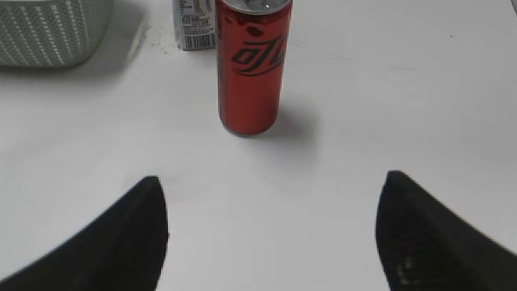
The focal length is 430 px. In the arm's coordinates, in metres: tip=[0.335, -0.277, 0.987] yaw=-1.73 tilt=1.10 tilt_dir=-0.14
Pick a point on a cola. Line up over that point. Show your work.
Cola: at (253, 48)
Going straight down, the gripper lands: below the image
Gap right in the image ≈ -0.014 m
Gap up in the image ≈ 0.170 m
Image right, in the arm's axes = (cos(yaw), sin(yaw)) = (cos(-1.73), sin(-1.73)) = (-0.159, -0.987)
Image up, in the arm's axes = (-sin(yaw), cos(yaw)) = (0.987, -0.159)
Move = gap right × image right + gap up × image up = -0.014 × (-0.159, -0.987) + 0.170 × (0.987, -0.159) = (0.170, -0.013) m
Goal = tip + move = (0.335, -0.277) + (0.170, -0.013) = (0.505, -0.290) m
Length of the move = √(0.170² + (-0.013)²) = 0.170 m
Lined up already (within 0.02 m)? 0.170 ≥ 0.02, so no
